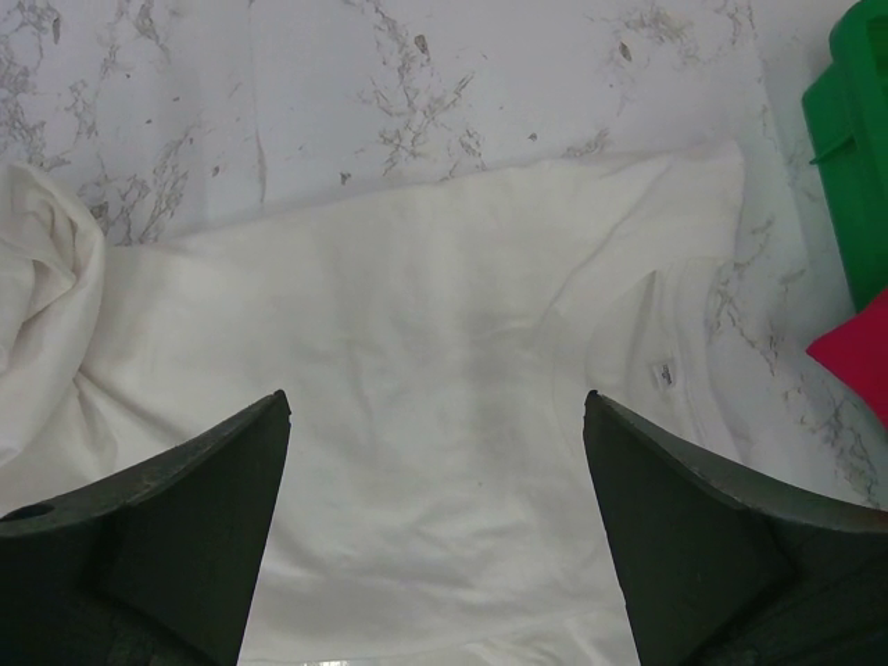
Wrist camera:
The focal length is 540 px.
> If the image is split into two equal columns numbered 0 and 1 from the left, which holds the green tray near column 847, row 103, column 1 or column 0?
column 1
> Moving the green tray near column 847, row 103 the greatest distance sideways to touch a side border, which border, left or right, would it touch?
left
